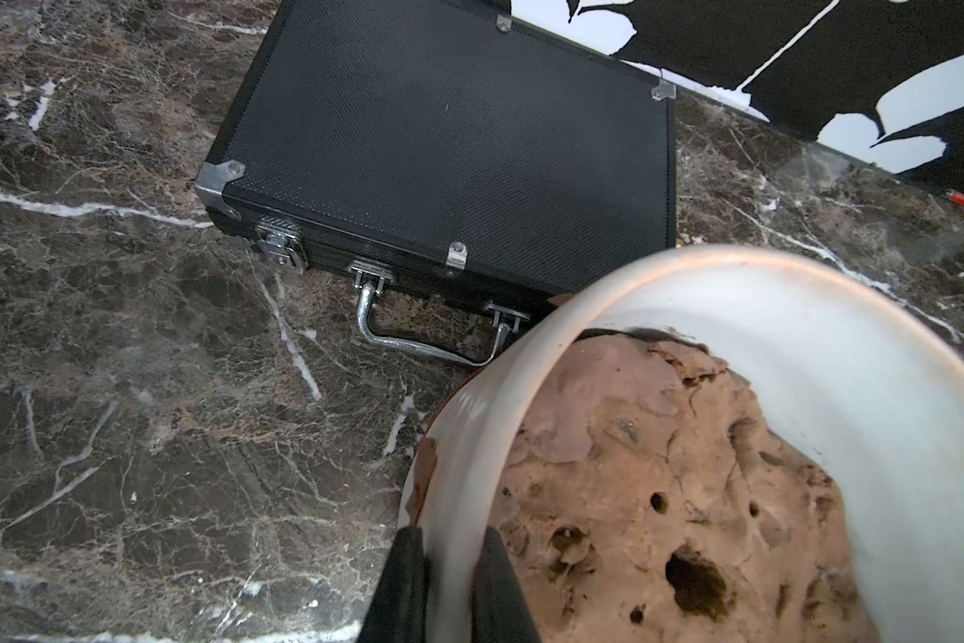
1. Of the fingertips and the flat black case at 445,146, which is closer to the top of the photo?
the flat black case at 445,146
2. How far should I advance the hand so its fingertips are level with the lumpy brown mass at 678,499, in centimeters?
2.6 centimeters
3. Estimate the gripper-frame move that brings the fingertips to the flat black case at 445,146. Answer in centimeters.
left by 0.2 centimeters, up by 7.6 centimeters, forward by 20.4 centimeters
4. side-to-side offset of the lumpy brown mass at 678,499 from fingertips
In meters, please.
right by 0.076 meters
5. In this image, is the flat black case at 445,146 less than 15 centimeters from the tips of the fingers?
no
